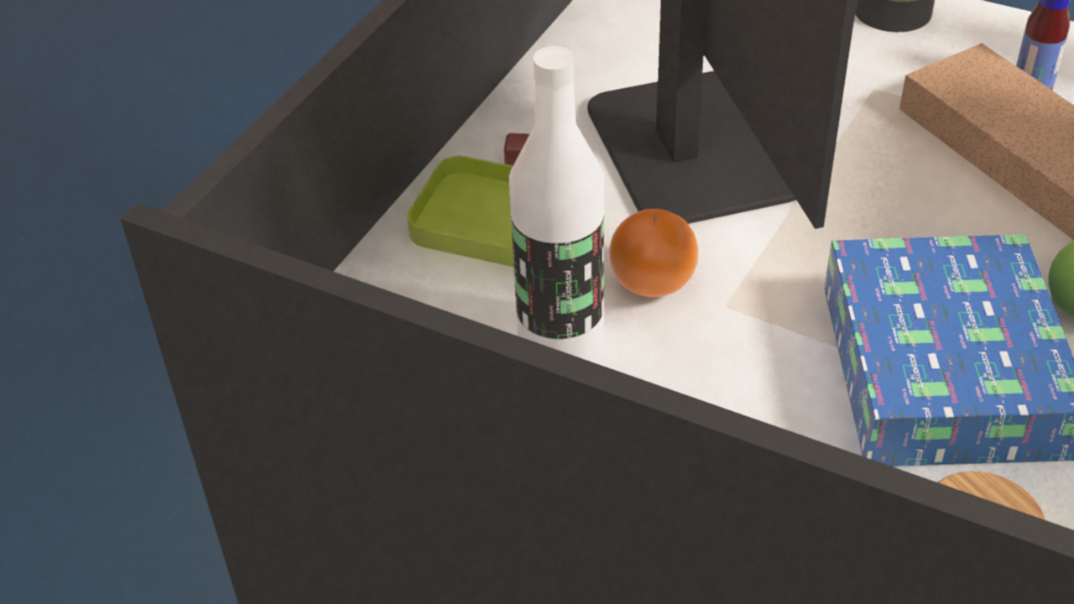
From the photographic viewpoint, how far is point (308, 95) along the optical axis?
1.219 meters

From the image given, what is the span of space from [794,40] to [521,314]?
1.050 ft

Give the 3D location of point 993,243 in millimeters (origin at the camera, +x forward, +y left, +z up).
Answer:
(1264, -400, 51)

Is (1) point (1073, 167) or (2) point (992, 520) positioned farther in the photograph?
(1) point (1073, 167)

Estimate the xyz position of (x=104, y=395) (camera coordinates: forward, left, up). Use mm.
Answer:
(2396, 720, -156)

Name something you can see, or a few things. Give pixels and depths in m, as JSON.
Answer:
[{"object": "bottle", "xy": [558, 220], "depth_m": 1.131}]

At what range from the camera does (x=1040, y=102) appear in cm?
143.2

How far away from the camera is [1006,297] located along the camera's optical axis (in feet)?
3.988

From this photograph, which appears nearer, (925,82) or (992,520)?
(992,520)

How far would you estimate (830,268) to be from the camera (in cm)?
128.3

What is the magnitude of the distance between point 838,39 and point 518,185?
26.8cm

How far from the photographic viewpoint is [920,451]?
45.39 inches

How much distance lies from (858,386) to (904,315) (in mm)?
76

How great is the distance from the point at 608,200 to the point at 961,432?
1.420ft

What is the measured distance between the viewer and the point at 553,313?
1.203 metres

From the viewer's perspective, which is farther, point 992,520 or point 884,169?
point 884,169

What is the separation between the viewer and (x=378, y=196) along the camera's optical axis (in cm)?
138.8

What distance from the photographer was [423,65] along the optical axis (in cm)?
138.8
